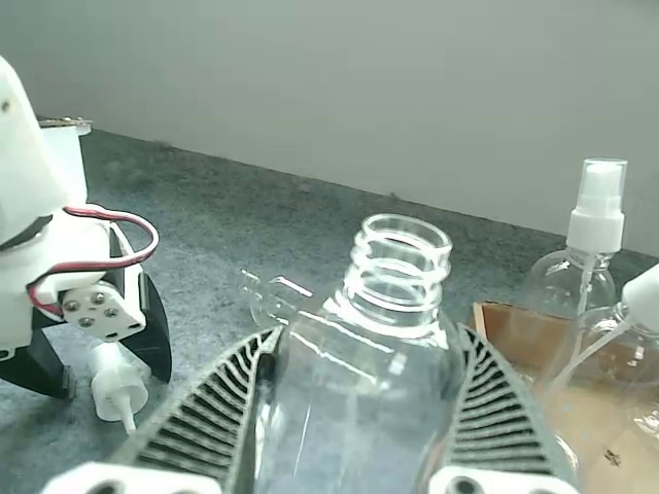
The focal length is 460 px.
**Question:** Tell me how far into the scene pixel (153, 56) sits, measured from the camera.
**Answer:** 0.447 metres

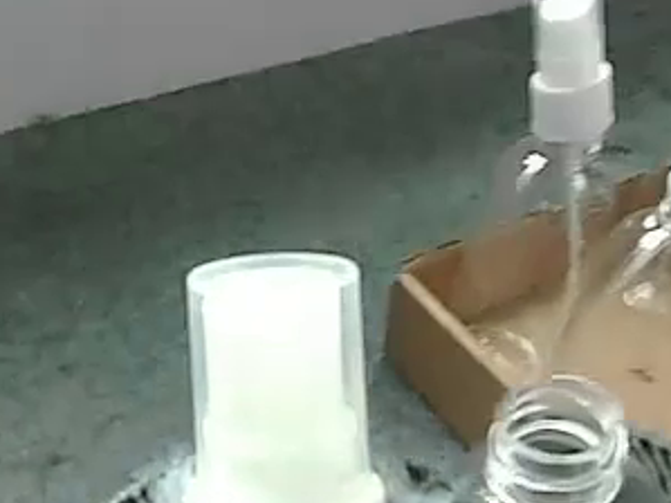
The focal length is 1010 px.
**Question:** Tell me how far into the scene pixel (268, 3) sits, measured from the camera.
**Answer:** 0.686 metres

